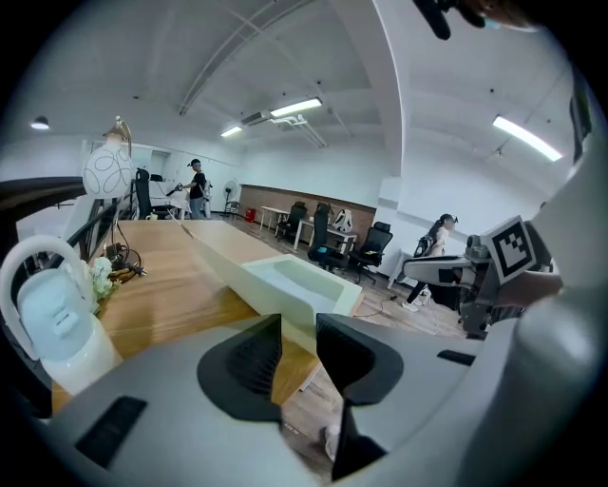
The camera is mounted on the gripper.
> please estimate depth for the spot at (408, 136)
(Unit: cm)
226.0
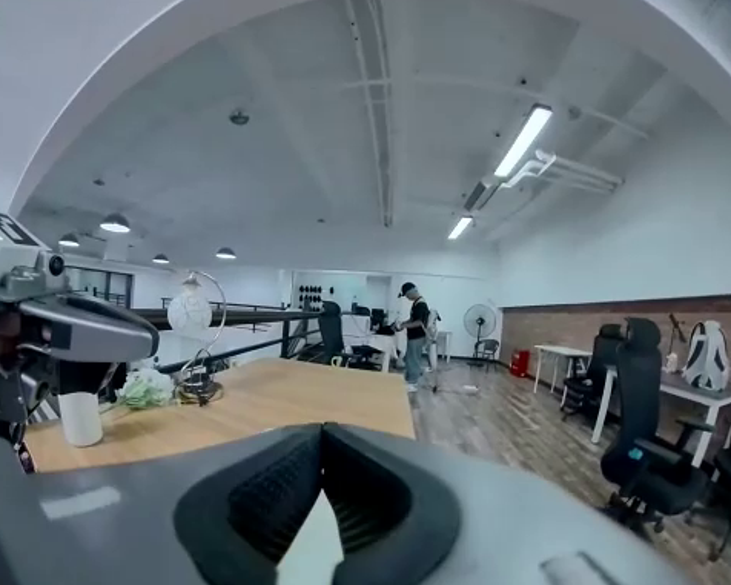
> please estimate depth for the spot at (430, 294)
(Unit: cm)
627.6
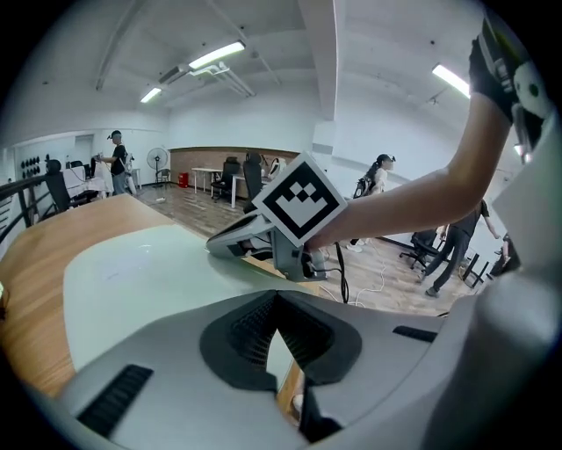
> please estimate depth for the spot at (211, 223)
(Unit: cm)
217.9
